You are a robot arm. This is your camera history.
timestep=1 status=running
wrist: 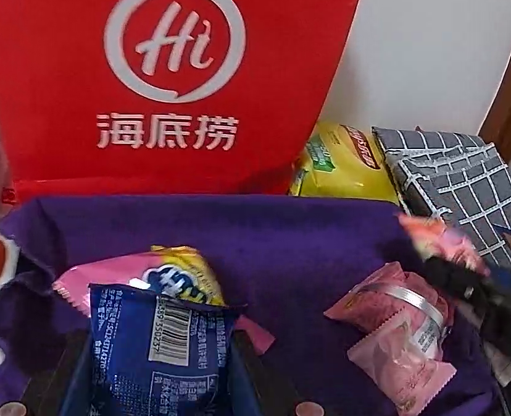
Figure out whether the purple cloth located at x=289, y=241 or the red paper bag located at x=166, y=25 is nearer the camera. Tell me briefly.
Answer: The red paper bag, I think.
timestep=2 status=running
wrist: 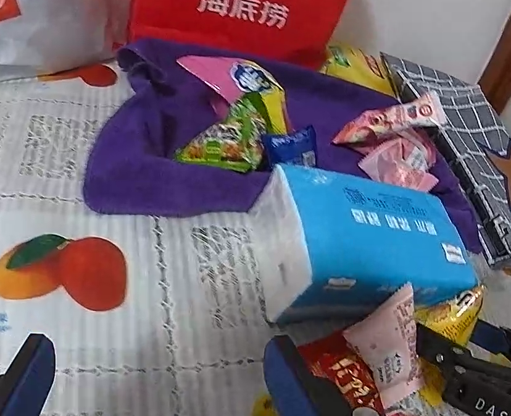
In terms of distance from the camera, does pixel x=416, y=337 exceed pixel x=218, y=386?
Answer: yes
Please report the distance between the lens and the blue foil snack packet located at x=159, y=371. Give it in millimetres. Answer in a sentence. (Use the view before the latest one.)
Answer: The blue foil snack packet located at x=159, y=371 sits about 95 mm away.
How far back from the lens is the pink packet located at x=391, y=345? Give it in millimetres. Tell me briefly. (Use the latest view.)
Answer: Roughly 206 mm.
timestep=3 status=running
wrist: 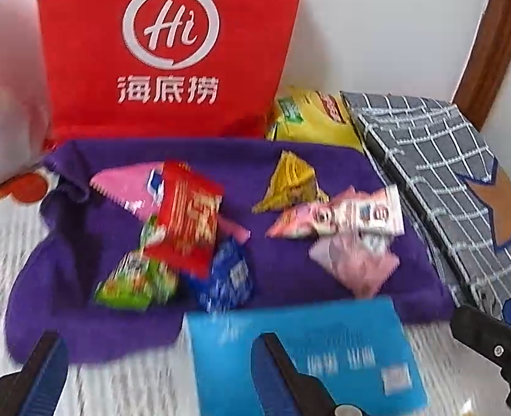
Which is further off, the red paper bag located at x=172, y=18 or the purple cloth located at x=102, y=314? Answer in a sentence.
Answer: The red paper bag is more distant.
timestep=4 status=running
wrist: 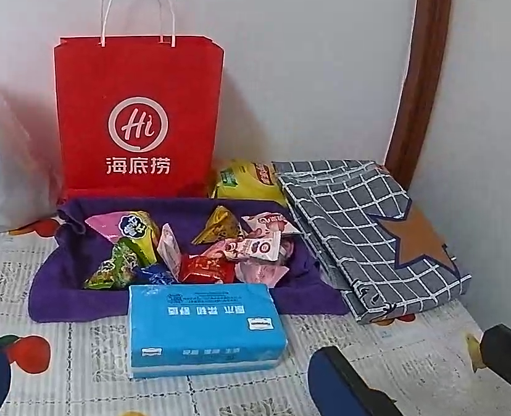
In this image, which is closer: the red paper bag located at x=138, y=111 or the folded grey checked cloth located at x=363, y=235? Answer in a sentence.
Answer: It looks like the red paper bag is nearer.
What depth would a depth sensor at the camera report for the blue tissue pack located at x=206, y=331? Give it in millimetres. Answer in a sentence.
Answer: The depth is 345 mm.
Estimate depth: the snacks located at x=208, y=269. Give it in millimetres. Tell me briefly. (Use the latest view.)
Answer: Around 469 mm.
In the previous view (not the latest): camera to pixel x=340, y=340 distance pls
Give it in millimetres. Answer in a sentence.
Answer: It's 223 mm away.
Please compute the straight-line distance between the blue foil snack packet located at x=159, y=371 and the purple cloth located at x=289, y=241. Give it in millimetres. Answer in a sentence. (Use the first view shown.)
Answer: They're about 231 mm apart.
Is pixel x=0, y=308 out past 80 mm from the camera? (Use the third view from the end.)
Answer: yes
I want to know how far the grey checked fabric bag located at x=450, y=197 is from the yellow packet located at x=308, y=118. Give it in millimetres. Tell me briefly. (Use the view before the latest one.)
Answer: Estimated: 208 mm.
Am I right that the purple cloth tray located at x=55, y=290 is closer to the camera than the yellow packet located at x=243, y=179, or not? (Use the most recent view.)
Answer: yes
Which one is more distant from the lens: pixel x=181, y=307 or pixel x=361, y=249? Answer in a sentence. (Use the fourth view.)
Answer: Pixel x=361, y=249 lies farther out.
